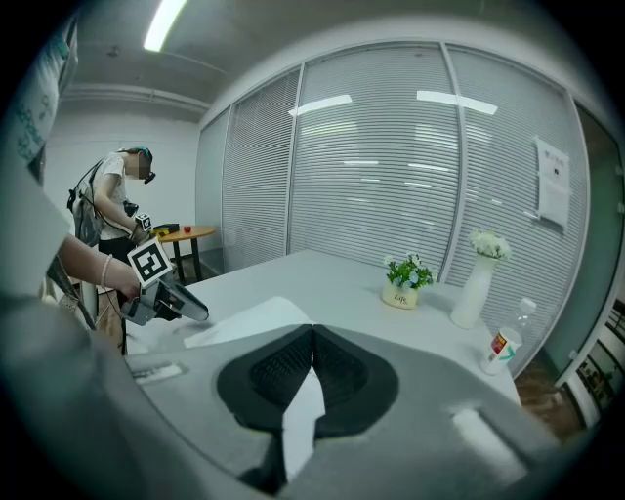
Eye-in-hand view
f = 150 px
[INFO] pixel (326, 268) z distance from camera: 769 millimetres
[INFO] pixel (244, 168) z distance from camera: 1341 millimetres
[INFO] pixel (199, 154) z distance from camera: 1921 millimetres
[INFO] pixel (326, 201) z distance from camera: 975 millimetres
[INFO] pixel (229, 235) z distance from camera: 1693 millimetres
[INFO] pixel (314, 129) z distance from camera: 902 millimetres
